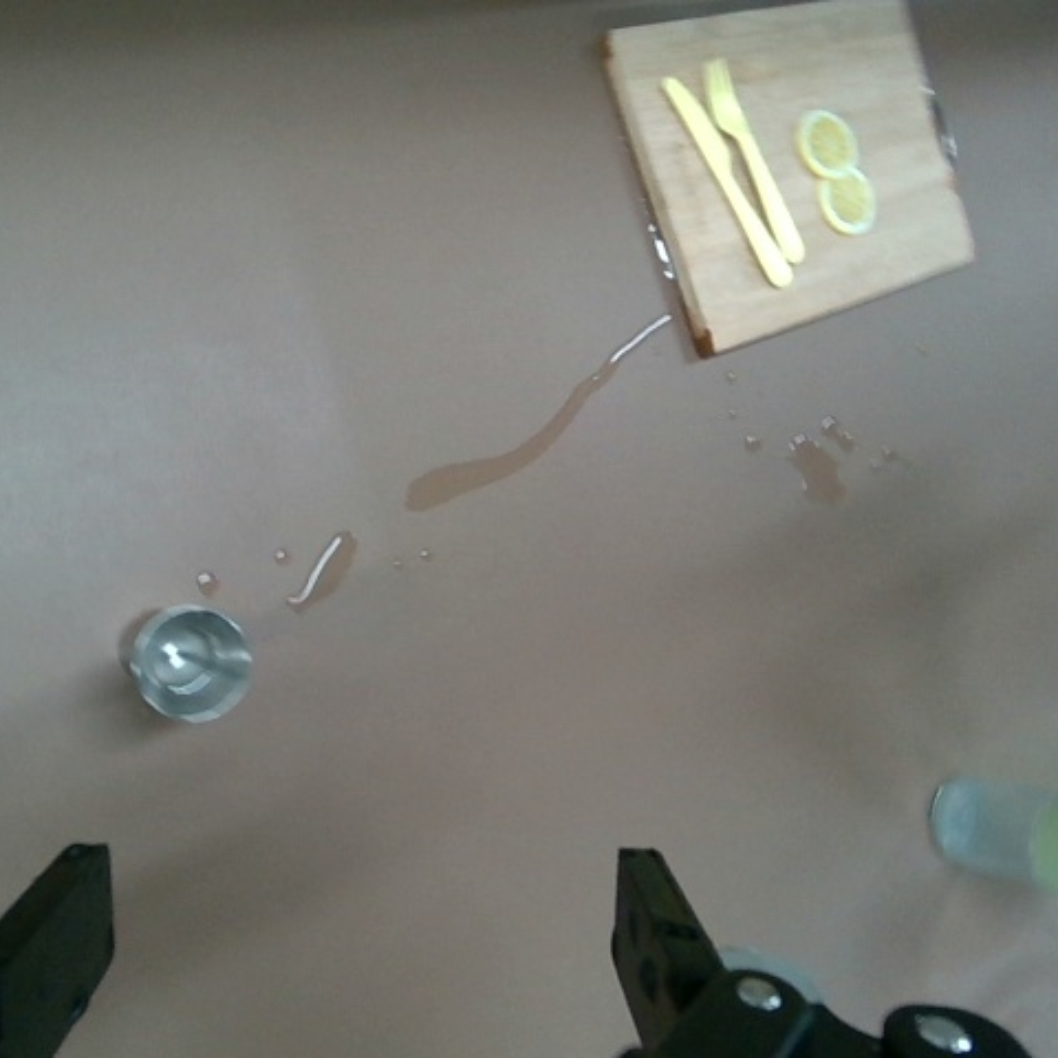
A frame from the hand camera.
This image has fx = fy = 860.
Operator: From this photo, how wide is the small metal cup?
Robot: Roughly 0.060 metres.
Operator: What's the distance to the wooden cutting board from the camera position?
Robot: Roughly 0.689 metres.
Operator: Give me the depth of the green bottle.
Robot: Roughly 0.643 metres.
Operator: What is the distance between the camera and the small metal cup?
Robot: Roughly 0.449 metres.
